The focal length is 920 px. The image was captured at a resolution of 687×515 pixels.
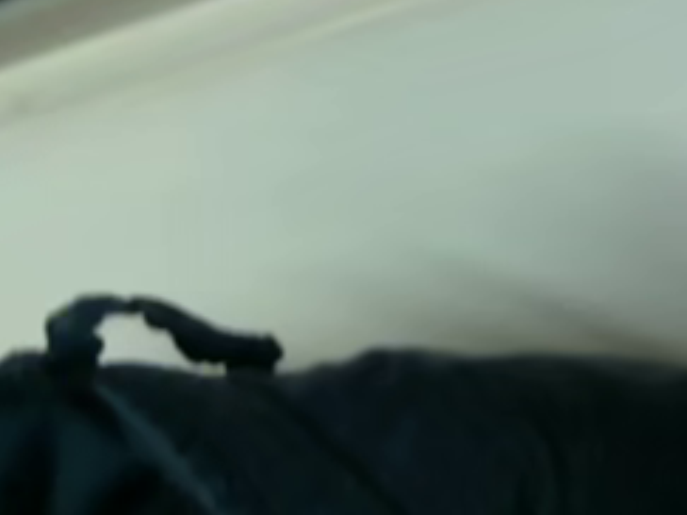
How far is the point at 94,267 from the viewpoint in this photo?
375 mm

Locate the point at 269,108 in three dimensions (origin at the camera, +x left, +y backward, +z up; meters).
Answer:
(0.023, -0.311, 0.049)

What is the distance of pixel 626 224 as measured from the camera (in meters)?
0.308

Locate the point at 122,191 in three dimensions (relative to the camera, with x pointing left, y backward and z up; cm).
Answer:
(7.9, -34.7, 2.4)

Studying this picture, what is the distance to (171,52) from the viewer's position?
0.308 m

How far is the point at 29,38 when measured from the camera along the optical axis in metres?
0.331

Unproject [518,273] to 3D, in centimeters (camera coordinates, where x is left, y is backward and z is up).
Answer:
(-6.5, -33.3, -0.6)

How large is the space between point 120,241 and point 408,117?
130mm

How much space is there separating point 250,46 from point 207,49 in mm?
15

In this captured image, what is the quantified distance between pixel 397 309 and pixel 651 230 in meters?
0.103

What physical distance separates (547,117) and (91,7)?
0.159 metres

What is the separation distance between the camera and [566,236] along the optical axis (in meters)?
0.317

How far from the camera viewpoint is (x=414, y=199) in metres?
0.320

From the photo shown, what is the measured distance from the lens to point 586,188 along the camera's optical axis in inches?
11.87

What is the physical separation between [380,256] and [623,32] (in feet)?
0.400

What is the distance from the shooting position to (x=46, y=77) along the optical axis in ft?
1.070

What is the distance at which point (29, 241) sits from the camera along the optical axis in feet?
1.228
